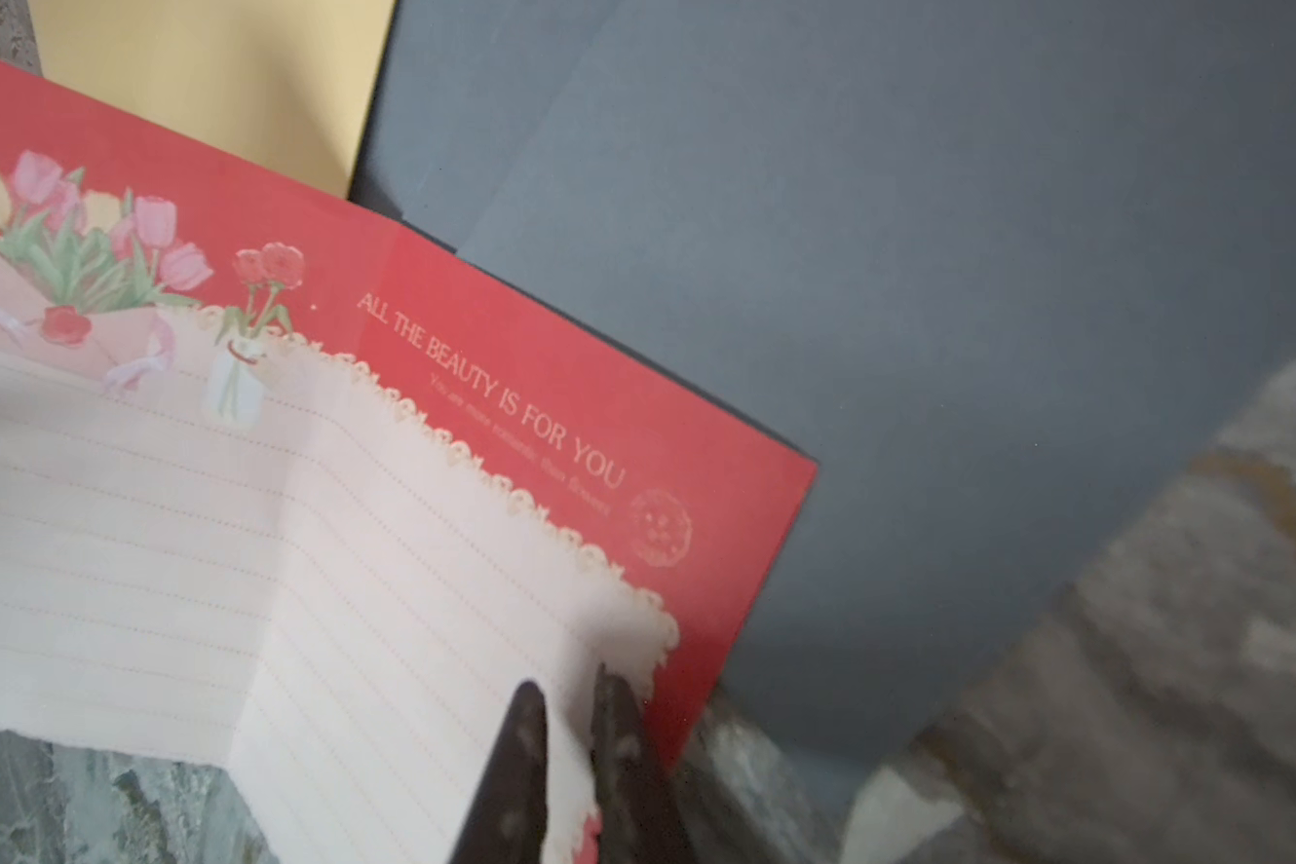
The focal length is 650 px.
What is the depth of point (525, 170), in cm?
11.0
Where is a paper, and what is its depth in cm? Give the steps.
Position in the image: (235, 490)
Opposite edges: (146, 753), (391, 222)
Size in pixels = sqrt((391 - 146)^2 + (753 - 222)^2) = 585 px
Actual size: about 11.8 cm
Distance from the camera = focal length * actual size / size in pixels = 650 * 11.8 / 585 = 13.1 cm
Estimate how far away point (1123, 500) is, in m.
0.067
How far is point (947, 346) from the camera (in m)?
0.076
